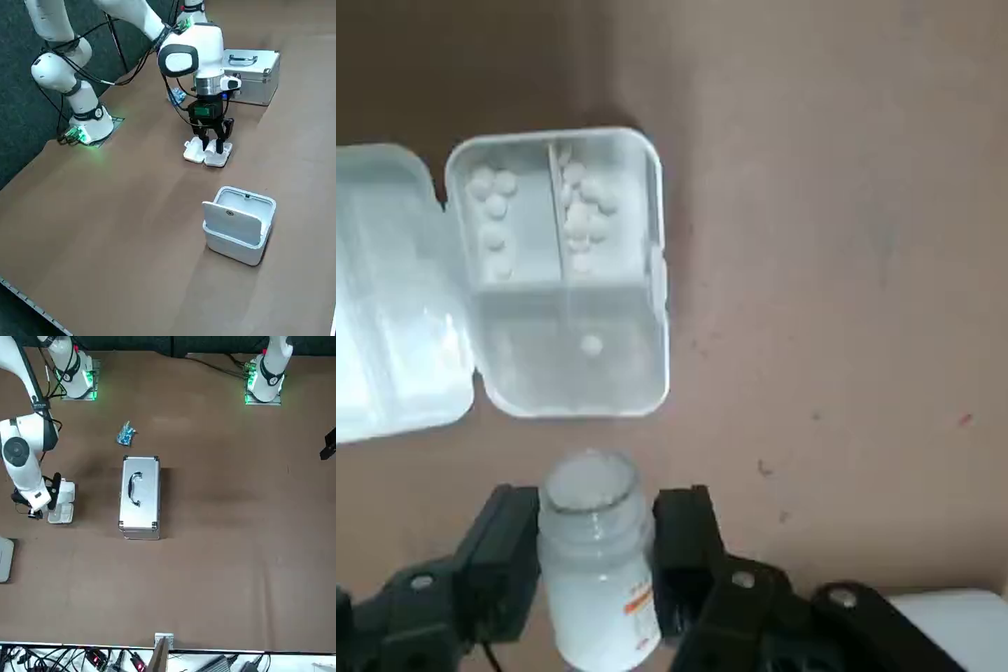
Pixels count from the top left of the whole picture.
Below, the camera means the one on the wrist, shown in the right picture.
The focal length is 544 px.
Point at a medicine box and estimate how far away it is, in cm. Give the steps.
Location: (532, 387)
Opposite edges: (415, 154), (434, 425)
Apparent size = √((434 − 415)² + (425 − 154)²) = 272 px
Actual size ≈ 10.6 cm
Distance = focal length × actual size ÷ apparent size = 544 × 10.6 ÷ 272 = 21.2 cm
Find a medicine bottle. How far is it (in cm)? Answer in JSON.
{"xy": [591, 590], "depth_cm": 12.1}
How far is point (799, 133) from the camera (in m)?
0.203
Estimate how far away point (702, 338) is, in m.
0.236
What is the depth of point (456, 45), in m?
0.181
